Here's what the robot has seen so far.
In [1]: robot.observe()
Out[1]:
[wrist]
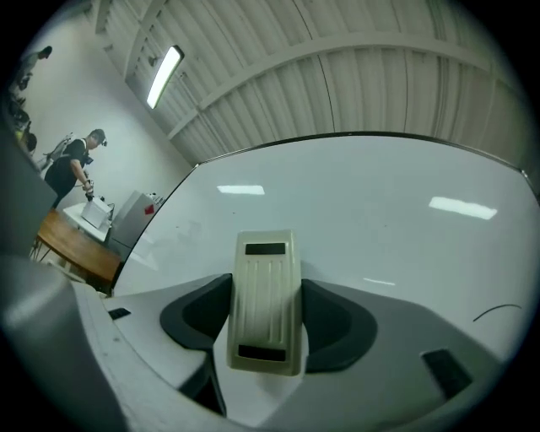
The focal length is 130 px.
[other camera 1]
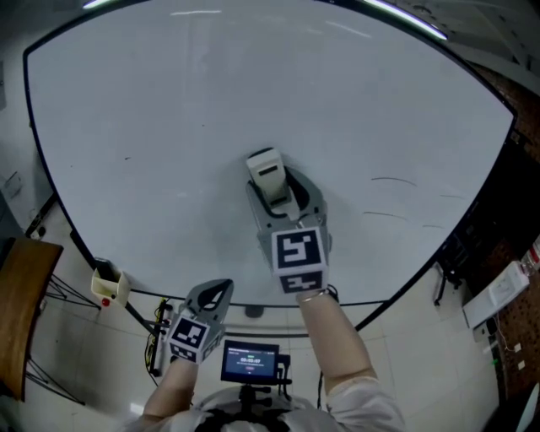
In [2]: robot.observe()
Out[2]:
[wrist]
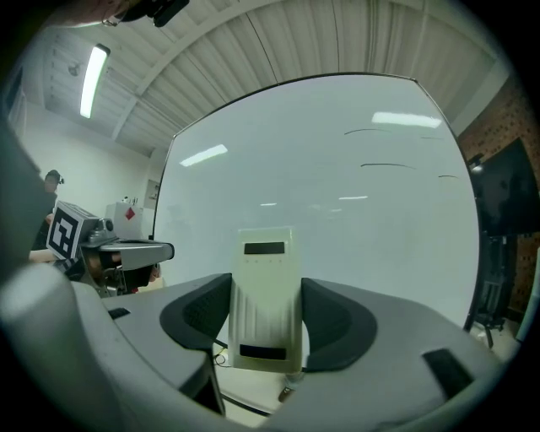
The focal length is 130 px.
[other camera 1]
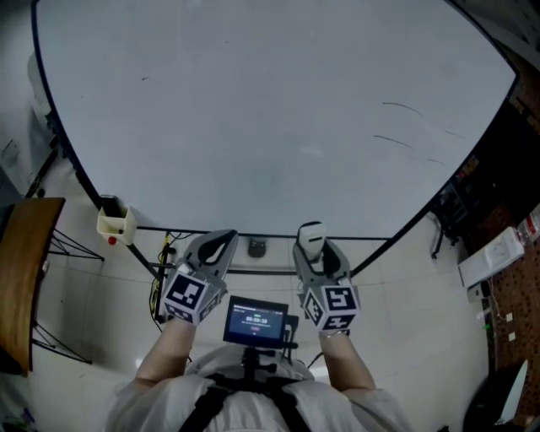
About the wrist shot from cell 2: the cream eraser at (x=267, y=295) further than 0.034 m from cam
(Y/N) Y
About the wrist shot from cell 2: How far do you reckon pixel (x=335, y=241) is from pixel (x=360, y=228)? It's about 0.054 m.
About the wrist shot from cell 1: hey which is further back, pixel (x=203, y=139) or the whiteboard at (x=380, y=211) Pixel (x=203, y=139) sits farther back.
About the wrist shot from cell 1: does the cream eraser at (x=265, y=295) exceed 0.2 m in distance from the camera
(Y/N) N
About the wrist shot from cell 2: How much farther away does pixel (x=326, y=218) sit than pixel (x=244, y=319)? 0.164 m.
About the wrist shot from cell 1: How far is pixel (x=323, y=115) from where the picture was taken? It's roughly 0.954 m from the lens.
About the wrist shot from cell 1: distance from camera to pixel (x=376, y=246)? Somewhere near 0.095 m.
